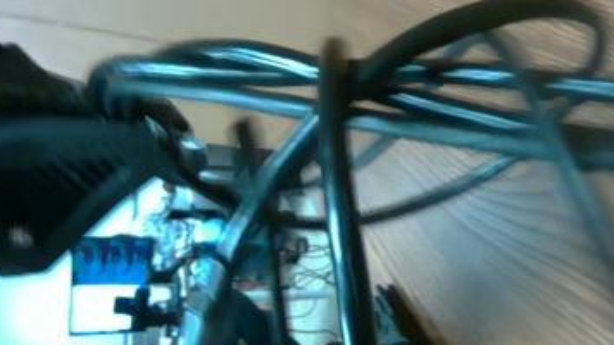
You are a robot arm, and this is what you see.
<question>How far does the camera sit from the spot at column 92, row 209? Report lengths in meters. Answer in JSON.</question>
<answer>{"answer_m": 0.184}</answer>
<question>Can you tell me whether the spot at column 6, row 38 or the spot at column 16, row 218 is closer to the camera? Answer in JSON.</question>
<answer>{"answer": "spot at column 16, row 218"}</answer>
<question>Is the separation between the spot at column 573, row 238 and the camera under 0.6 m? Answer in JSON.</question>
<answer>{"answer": true}</answer>
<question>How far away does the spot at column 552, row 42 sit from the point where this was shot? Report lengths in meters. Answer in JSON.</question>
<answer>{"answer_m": 0.384}</answer>
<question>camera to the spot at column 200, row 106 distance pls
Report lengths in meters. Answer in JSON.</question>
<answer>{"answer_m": 0.946}</answer>
